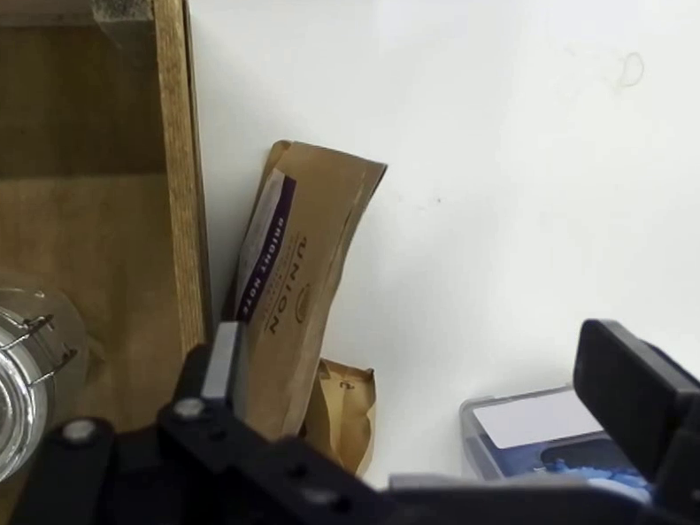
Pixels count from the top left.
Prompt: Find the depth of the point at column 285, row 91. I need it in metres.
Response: 0.373 metres

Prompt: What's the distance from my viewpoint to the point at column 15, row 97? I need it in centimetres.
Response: 33.5 centimetres

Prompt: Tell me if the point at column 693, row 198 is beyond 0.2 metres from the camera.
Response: yes

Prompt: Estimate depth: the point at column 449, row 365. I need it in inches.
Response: 17.0 inches

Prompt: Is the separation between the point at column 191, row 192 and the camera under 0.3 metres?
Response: yes

